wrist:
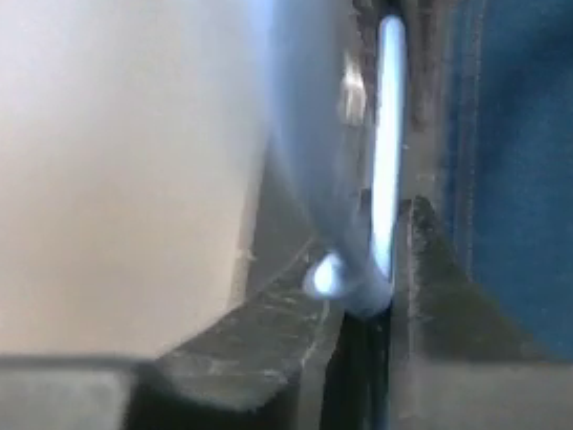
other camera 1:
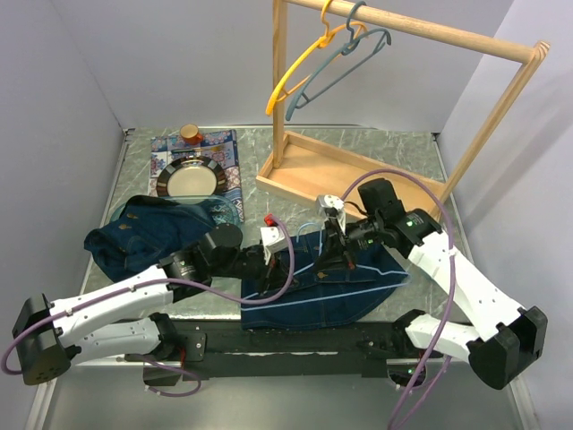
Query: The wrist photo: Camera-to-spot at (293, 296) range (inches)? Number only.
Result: 3.9
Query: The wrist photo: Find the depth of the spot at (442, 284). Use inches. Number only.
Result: 3.9
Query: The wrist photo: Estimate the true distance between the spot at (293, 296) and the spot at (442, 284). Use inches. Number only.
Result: 0.7
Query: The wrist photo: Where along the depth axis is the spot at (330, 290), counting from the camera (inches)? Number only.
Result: 3.9
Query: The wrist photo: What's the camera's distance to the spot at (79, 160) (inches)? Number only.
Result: 20.5
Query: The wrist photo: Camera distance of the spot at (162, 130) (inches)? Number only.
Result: 19.4
